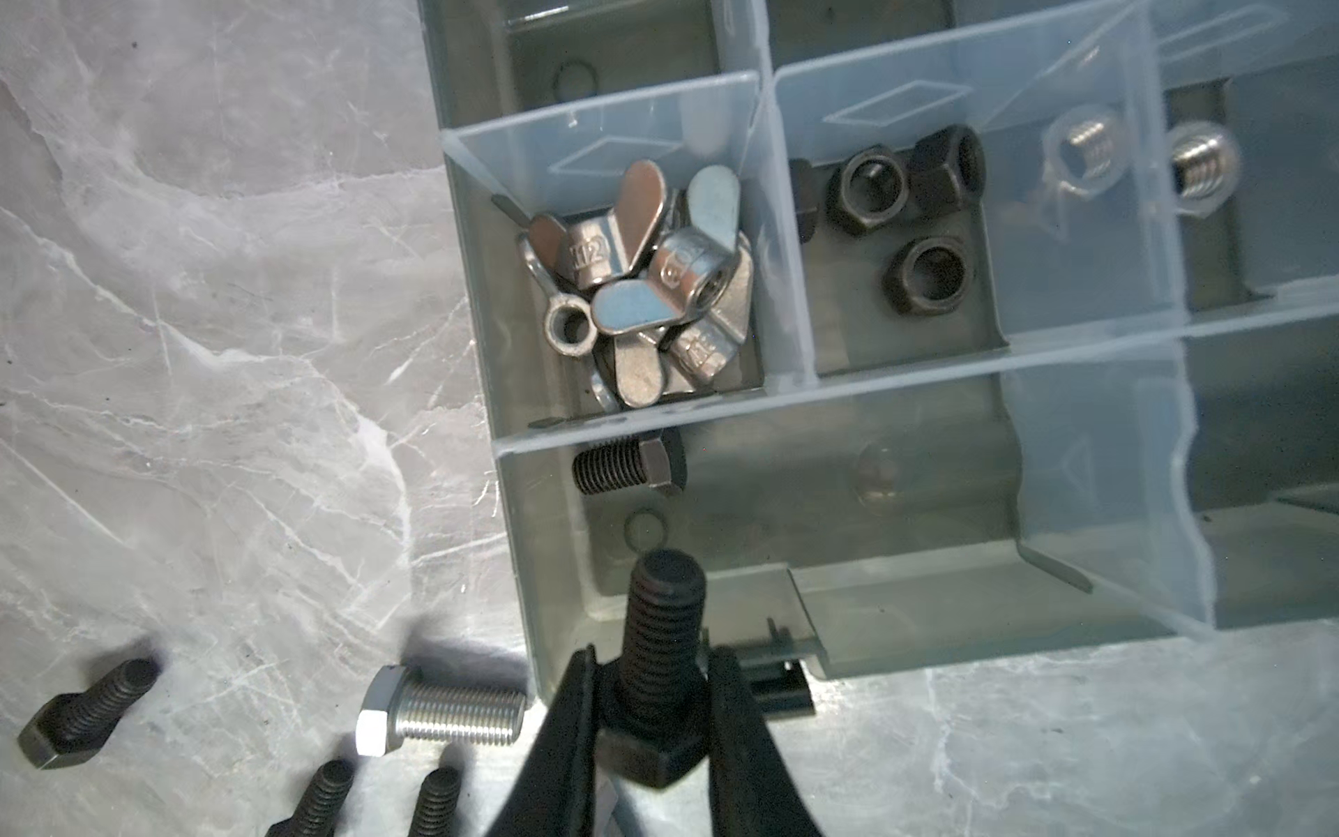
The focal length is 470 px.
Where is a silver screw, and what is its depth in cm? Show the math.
Pixel: (406, 707)
Opposite edges: (360, 710), (524, 710)
Size in pixels = 524 - 360 = 164 px
True size ~ 5.1 cm
Distance from the camera = focal length * true size / size in pixels = 470 * 5.1 / 164 = 14.6 cm
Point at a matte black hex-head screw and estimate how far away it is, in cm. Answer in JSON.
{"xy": [644, 460], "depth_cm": 13.5}
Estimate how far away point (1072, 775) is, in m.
0.157
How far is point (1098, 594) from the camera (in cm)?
12.1
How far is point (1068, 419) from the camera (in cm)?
12.5
